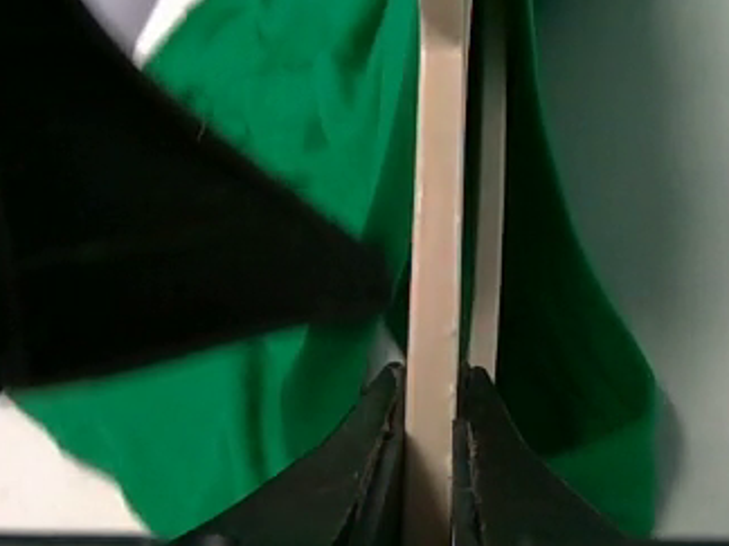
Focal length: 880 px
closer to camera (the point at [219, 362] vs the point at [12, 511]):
the point at [219, 362]
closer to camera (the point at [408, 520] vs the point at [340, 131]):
the point at [408, 520]
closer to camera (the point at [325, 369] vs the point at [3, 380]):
the point at [3, 380]
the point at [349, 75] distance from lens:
16.8 inches
